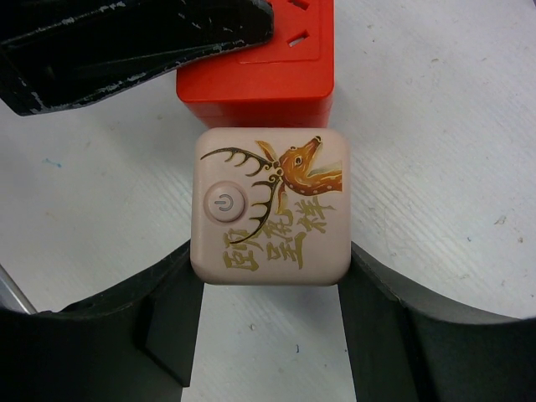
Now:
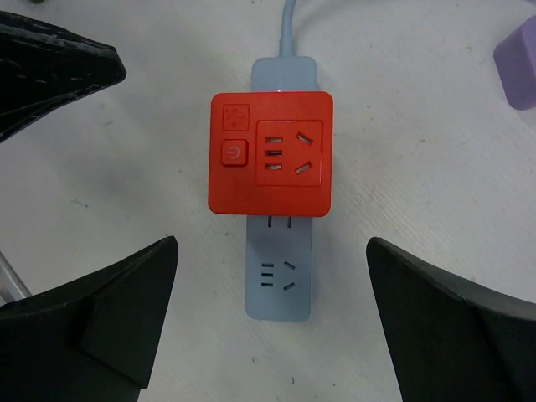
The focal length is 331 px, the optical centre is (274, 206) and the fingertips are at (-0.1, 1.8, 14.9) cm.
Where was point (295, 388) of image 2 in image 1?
[300, 357]
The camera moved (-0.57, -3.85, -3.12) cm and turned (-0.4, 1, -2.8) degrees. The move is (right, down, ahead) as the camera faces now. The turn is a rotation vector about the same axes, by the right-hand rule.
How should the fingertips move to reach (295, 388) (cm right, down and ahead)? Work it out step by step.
In image 1: (300, 357)
Lens distortion: small
With the camera's turn undone = (300, 357) rotated by (0.4, -1, 2.8) degrees = (287, 355)
Disparity in y = 355 - 388 = -33 px
Pixels from centre = 355 - 206 = 149 px
Depth = (focal length · move down - pixels from centre · move ahead) / disparity = (331 · (-3.85) - 149 · (-3.12)) / (-33) = (-1274.35 - (-464.88)) / (-33) = -809.47 / (-33) = 24.5 cm
Right of the camera ≈ 1.5 cm
Down from the camera ≈ 13.7 cm
Offset = (right, down, depth) - fingertips = (1.5, 13.7, 24.5) - (-0.1, 1.8, 14.9) = (1.6, 11.9, 9.6) cm
Is that point where the fingertips would close? no
